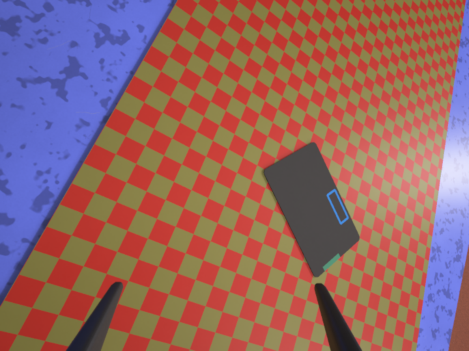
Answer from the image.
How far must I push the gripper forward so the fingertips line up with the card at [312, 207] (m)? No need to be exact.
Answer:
It's 0.09 m.
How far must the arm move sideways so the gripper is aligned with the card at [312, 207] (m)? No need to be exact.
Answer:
Just about 0.06 m to the right.
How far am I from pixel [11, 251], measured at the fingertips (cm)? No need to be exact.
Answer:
The gap is 10 cm.
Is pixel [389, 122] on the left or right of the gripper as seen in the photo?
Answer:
I'm going with right.
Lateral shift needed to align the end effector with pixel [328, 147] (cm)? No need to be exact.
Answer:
That's 8 cm to the right.
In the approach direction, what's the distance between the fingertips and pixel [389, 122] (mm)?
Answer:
Approximately 174 mm.
